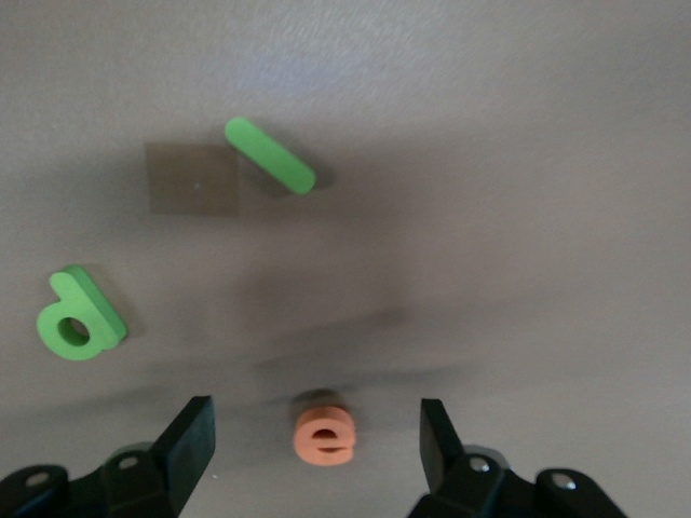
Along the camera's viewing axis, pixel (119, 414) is 17.1 centimetres out.
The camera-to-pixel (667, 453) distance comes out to 19.8 centimetres.
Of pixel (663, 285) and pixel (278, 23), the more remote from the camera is pixel (663, 285).
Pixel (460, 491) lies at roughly 9.7 centimetres from the camera.
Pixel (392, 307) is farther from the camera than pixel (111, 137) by 2.8 centimetres.
